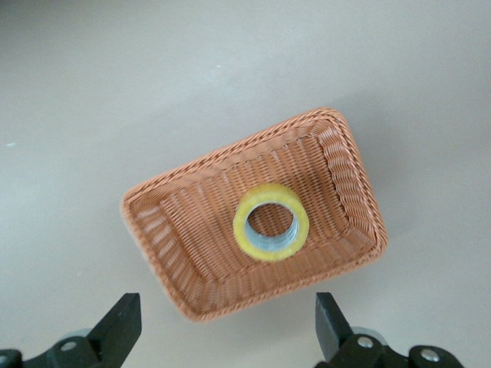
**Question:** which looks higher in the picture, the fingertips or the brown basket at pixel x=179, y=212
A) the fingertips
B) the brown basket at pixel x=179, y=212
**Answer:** B

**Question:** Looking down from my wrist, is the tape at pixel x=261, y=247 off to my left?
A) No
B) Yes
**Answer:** A

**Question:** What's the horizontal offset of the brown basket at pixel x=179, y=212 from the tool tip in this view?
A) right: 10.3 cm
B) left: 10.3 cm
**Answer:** B

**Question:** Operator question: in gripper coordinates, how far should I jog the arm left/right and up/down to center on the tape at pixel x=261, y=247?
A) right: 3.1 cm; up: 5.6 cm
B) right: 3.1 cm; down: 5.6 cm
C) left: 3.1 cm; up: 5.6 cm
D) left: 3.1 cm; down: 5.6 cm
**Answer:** B

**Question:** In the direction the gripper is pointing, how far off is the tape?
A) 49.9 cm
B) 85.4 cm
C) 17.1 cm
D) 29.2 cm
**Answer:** D

